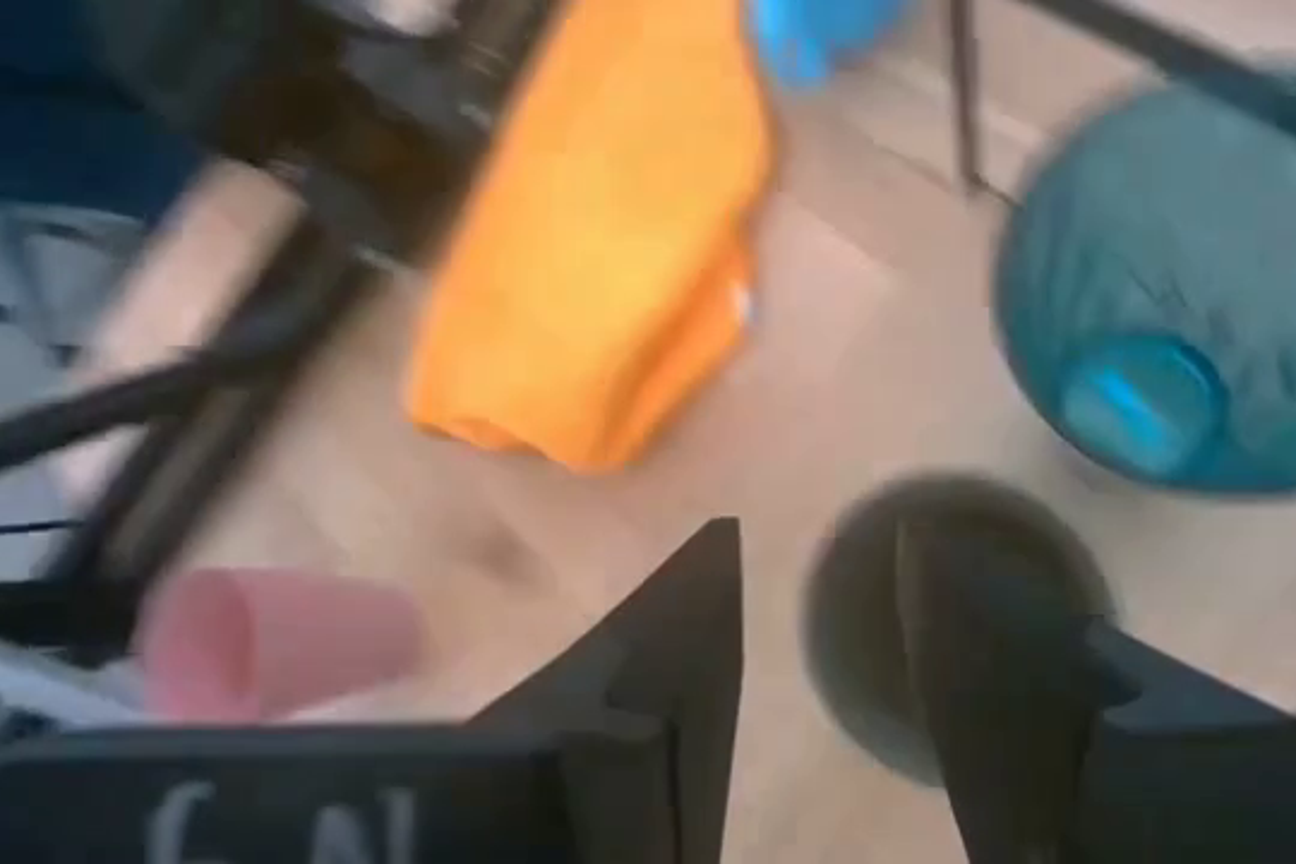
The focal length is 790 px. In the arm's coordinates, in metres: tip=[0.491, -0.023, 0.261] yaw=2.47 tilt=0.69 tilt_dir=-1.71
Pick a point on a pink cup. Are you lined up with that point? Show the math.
Pink cup: pixel (265, 639)
Where the gripper would land if lowered straight down: (1013, 595)
Error right in the image ≈ -0.304 m
Error up in the image ≈ -0.021 m
Image right, in the arm's axes = (cos(yaw), sin(yaw)) = (cos(2.47), sin(2.47)) = (-0.783, 0.622)
Image up, in the arm's axes = (-sin(yaw), cos(yaw)) = (-0.622, -0.783)
Move = error right · image right + error up · image up = -0.304 · (-0.783, 0.622) + (-0.021) · (-0.622, -0.783) = (0.251, -0.173) m
New position = tip + move = (0.491, -0.023) + (0.251, -0.173) = (0.742, -0.196) m
Distance to move = √(0.251² + (-0.173)²) = 0.305 m
Lined up (within 0.02 m)? 0.305 ≥ 0.02, so no
